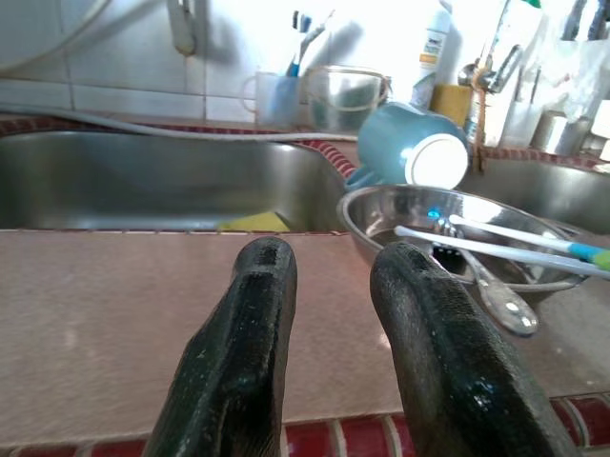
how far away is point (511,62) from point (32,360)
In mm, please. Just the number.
679

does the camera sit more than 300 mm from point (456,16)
yes

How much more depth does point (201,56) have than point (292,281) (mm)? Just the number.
474

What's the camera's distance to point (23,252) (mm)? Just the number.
205

